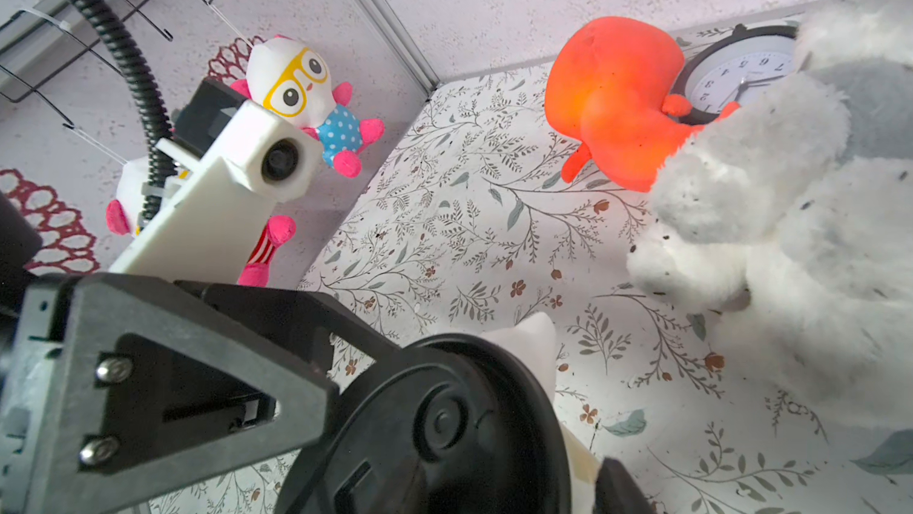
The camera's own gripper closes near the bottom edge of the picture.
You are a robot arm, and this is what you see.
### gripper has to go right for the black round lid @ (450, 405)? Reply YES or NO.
NO.

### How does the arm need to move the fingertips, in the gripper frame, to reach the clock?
0.198 metres to the right, 0.073 metres up, 0.317 metres forward.

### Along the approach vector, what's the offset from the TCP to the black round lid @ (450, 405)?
0.019 metres.

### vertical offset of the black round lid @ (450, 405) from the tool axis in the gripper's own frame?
0.004 metres up.

